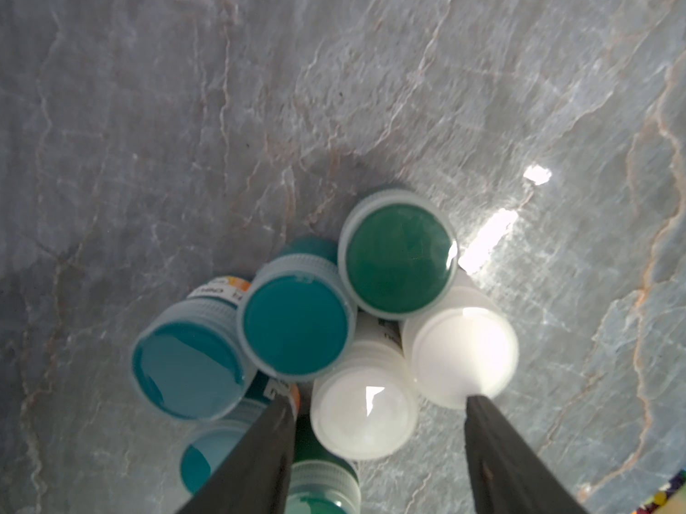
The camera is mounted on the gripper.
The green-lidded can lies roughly 4.9 cm from the fingertips.
